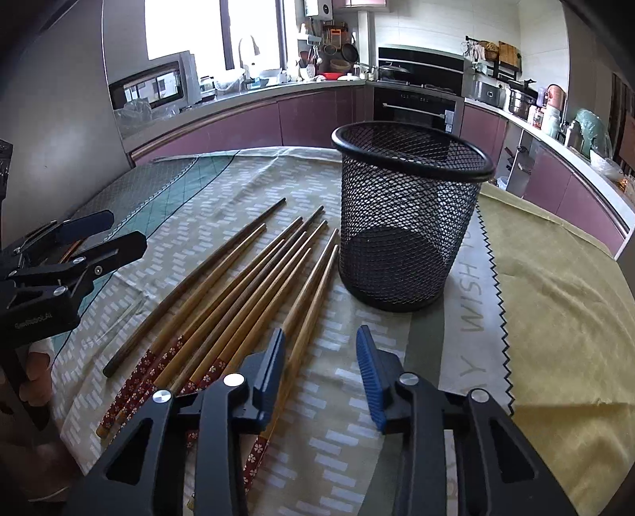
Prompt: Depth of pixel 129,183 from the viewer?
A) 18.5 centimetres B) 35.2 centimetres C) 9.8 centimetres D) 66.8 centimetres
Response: B) 35.2 centimetres

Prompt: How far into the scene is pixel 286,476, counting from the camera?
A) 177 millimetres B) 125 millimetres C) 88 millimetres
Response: C) 88 millimetres

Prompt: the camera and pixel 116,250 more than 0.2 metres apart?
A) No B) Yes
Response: A) No

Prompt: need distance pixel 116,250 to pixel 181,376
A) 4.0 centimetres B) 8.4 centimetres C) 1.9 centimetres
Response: B) 8.4 centimetres

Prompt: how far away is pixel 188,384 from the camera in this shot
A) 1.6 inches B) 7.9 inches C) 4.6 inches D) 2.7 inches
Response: C) 4.6 inches

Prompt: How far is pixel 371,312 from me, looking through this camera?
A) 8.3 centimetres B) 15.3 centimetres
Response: B) 15.3 centimetres

